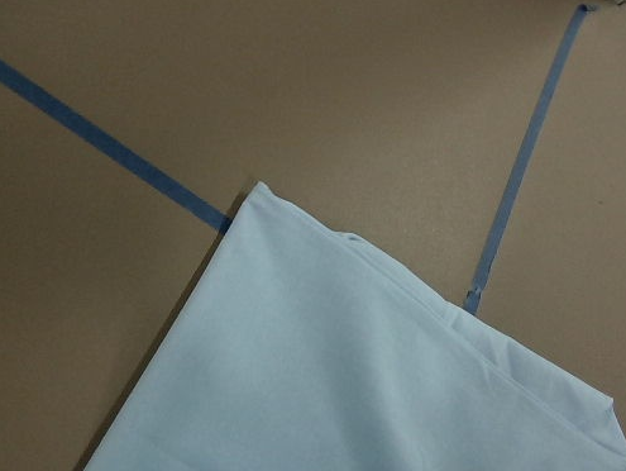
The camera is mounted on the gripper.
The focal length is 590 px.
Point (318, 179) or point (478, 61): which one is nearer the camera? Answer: point (318, 179)
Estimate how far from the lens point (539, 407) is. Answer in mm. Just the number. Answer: 370
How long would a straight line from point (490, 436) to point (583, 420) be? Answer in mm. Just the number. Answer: 76
